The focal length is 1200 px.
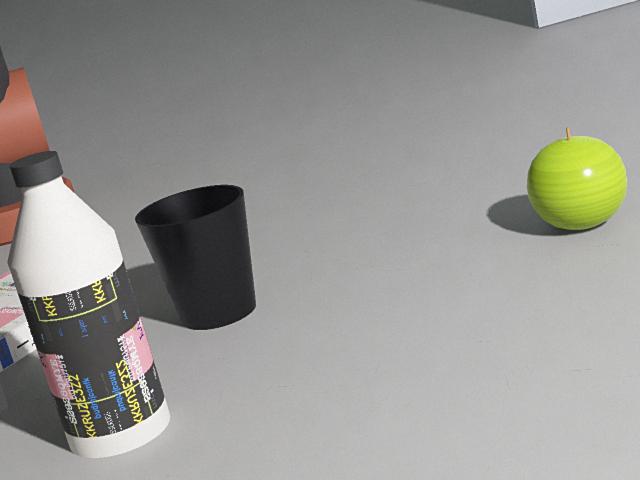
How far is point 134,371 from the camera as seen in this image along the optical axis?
761mm

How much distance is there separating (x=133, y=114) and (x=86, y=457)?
41.79 inches

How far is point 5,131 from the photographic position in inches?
49.48

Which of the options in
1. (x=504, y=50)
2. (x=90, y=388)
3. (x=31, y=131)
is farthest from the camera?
(x=504, y=50)

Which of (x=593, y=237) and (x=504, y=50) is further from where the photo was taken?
(x=504, y=50)

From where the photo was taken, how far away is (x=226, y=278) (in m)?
0.91

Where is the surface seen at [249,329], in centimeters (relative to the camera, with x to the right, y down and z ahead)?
(-5.4, 6.8, 91.0)

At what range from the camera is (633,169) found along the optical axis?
105.0cm

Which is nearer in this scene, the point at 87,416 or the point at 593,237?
the point at 87,416

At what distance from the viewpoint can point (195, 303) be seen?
918mm

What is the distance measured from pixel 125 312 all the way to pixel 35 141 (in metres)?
0.57

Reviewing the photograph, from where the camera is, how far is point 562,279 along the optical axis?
864 mm

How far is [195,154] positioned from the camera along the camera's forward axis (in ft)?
4.79

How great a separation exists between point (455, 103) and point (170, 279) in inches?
23.30

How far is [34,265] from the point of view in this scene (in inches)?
28.55

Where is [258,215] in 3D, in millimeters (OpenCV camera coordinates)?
(-60, -24, 1172)

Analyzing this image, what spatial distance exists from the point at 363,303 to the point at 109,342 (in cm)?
23.0
